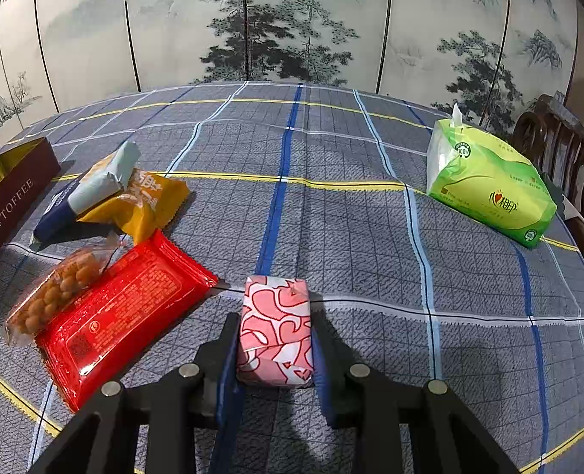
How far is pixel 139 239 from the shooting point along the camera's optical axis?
0.144 m

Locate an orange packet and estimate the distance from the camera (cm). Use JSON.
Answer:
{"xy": [140, 208], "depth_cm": 14.6}

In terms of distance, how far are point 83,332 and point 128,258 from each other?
0.052m

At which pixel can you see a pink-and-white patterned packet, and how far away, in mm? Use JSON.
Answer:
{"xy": [275, 332], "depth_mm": 101}

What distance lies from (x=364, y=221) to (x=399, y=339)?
8.8 cm

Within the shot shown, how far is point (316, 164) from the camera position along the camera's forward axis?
0.734 feet

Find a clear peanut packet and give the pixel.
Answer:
(51,293)

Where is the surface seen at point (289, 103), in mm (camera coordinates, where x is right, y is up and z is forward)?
(0, 200, 355)

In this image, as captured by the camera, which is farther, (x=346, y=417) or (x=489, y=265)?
(x=489, y=265)

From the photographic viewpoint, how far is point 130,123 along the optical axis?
0.310 meters

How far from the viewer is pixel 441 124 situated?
21.4 centimetres

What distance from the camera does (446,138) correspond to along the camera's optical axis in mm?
194

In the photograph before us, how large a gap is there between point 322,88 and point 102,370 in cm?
50.8

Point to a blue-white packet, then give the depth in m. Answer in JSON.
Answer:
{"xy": [85, 195], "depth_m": 0.131}

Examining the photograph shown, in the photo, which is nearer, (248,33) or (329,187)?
(329,187)

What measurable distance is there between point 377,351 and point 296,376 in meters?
0.047

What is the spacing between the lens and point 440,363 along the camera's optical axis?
112 millimetres

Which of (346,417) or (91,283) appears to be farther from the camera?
(91,283)

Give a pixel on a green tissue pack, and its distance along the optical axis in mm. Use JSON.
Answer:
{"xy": [486, 182], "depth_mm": 171}

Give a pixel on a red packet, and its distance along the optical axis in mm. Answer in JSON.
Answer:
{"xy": [119, 315], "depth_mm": 107}

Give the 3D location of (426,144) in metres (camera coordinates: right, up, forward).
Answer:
(0.178, 0.123, 0.299)

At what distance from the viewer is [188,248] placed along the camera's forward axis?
15.6 centimetres

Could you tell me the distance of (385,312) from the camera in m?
0.132
